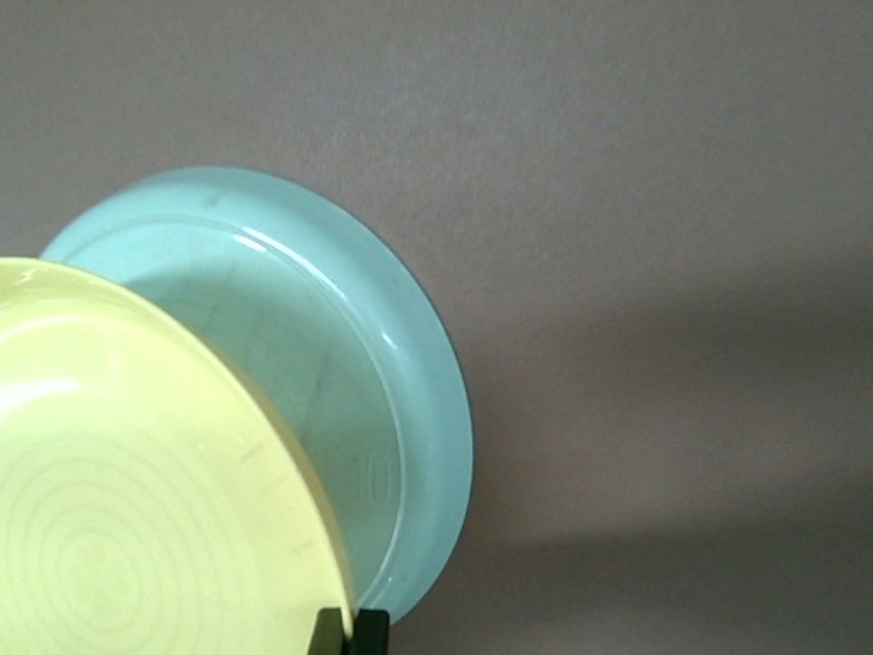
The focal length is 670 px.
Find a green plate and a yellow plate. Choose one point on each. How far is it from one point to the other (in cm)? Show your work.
Green plate: at (363, 426), depth ≈ 20.1 cm
Yellow plate: at (89, 529), depth ≈ 19.2 cm
Gap across the image ≈ 8.5 cm
Depth gap = 20.1 − 19.2 = 0.9 cm
Total distance = √(gap across the image² + depth gap²) = √(8.5² + 0.9²) = 8.5 cm
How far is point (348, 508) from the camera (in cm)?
20.5
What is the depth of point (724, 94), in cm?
16.6
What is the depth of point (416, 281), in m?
0.20
